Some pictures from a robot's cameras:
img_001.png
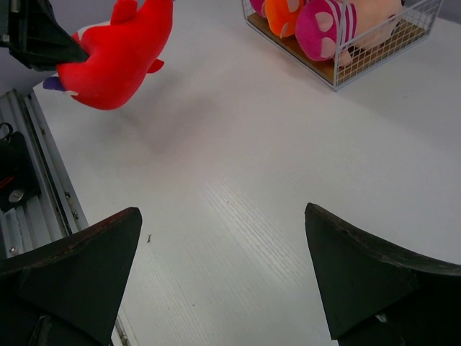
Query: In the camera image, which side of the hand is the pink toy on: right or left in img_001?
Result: Right
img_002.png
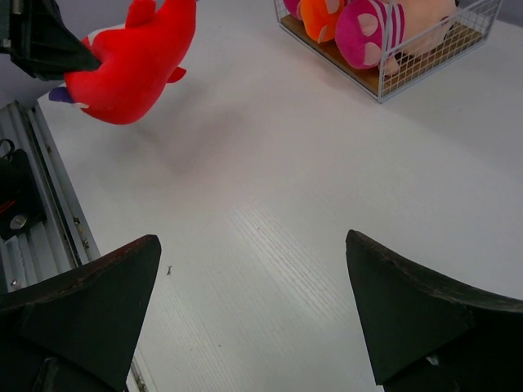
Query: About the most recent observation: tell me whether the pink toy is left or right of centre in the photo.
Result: Right
